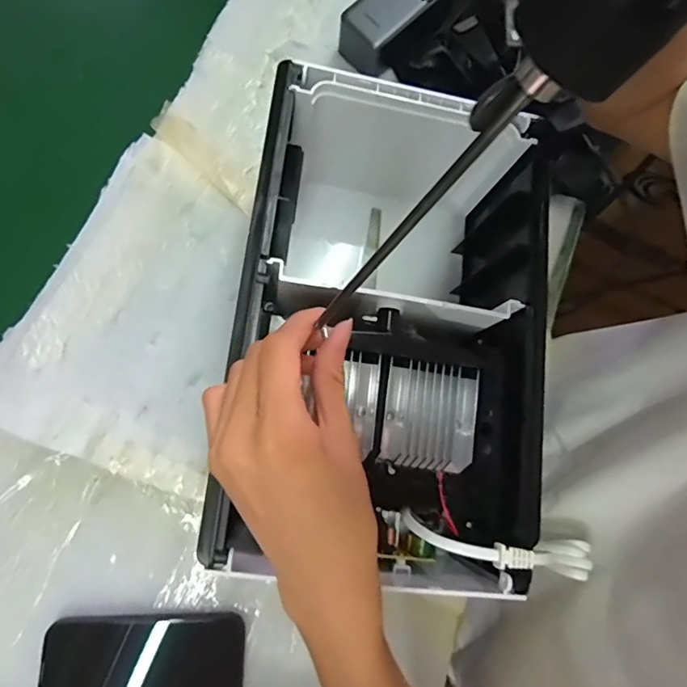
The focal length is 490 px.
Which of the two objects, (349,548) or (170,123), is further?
(170,123)

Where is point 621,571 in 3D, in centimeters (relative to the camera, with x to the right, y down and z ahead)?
(19.2, 15.7, 33.9)

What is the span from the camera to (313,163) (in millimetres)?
459

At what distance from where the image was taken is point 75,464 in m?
0.41

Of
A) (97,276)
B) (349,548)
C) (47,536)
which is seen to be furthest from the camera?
(97,276)

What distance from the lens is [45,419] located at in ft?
1.31

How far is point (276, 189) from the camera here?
0.33m

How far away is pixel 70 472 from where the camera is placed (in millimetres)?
406

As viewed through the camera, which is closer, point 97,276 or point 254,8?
point 97,276

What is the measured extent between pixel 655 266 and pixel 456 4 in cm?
53.9

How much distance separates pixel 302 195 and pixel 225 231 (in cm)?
8.9

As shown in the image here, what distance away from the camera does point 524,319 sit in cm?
34.9

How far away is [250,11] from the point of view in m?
0.52

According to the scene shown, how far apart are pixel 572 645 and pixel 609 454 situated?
14.0cm

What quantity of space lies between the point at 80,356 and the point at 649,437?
0.45 metres

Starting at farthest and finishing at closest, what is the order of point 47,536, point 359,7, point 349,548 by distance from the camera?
point 359,7
point 47,536
point 349,548

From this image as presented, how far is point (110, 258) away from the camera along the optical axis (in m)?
0.44

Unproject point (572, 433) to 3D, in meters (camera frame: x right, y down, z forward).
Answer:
(0.191, 0.075, 0.409)

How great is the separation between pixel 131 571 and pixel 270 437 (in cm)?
28.3

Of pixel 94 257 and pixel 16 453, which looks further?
pixel 94 257

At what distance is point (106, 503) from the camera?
1.330 ft

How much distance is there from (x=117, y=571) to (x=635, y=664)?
0.37 m

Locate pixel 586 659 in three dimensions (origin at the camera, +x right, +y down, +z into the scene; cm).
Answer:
(16.7, 21.7, 33.8)
